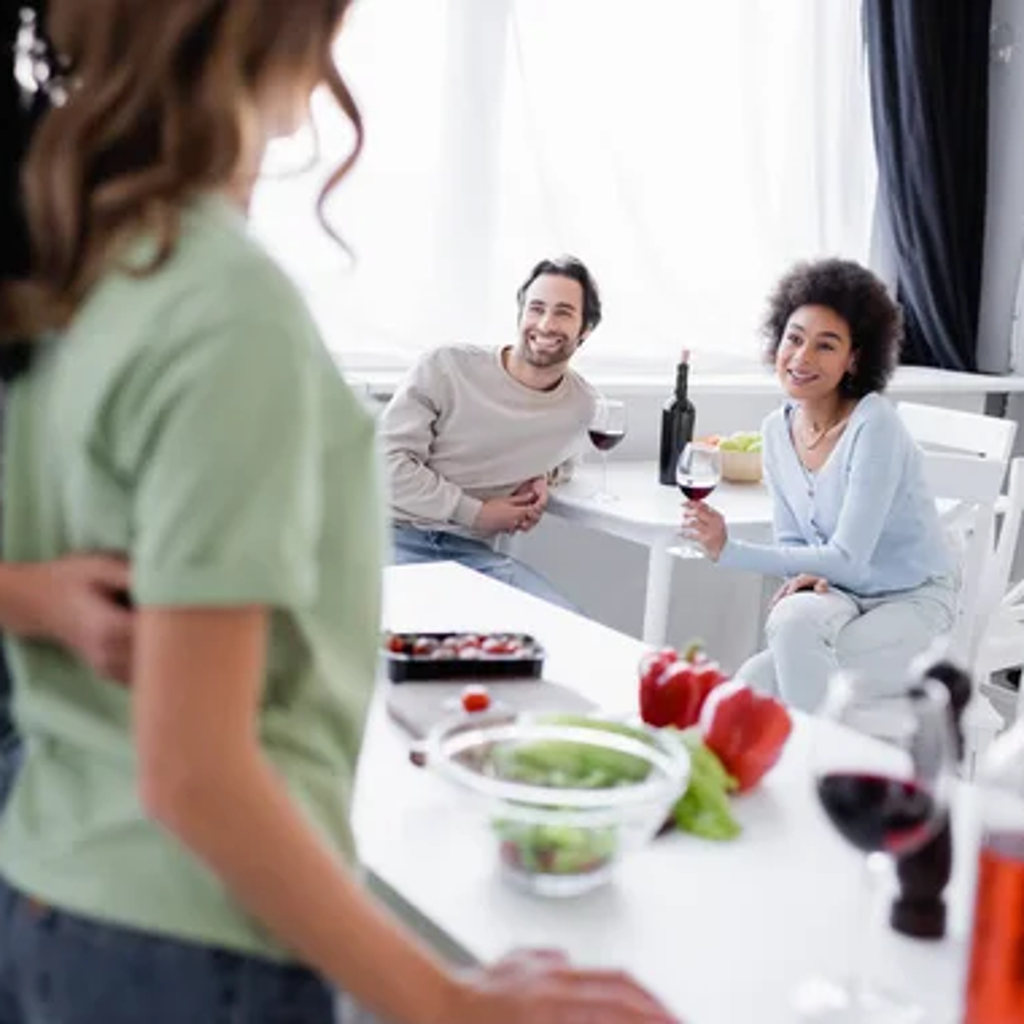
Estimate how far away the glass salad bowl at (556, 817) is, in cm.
112.3
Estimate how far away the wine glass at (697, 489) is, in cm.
286.5
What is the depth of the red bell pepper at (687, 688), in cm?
146.0
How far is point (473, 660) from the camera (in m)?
1.615
